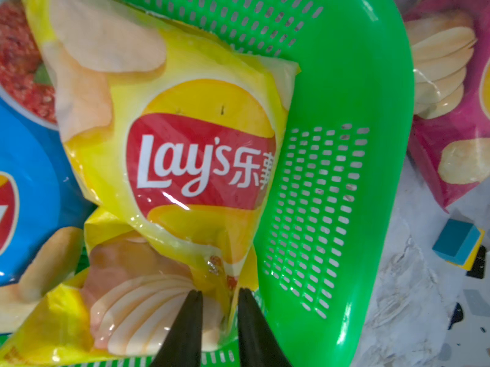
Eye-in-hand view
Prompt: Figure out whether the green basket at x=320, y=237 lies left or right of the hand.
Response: right

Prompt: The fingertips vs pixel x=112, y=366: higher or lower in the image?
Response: higher

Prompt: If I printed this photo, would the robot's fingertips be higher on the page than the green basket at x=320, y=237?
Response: no

